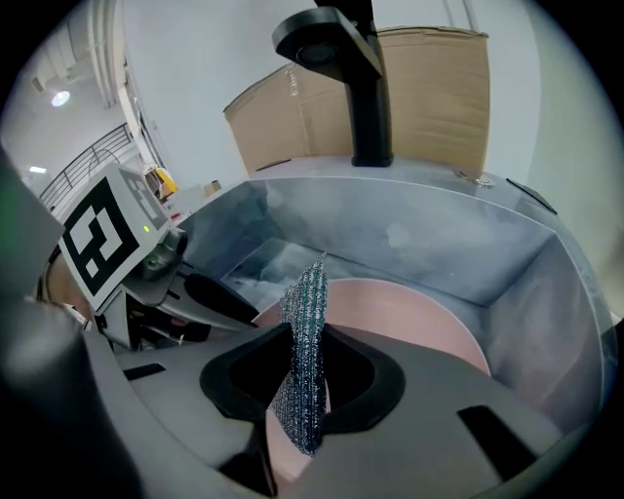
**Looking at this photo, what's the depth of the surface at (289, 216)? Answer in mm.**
Approximately 231 mm.

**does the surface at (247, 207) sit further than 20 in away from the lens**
No.

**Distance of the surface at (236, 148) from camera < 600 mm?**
Yes.

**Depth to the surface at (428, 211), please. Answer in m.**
Approximately 0.105 m.

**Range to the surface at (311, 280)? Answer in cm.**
Approximately 10.7 cm.

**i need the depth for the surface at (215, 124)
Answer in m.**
Approximately 0.371 m.

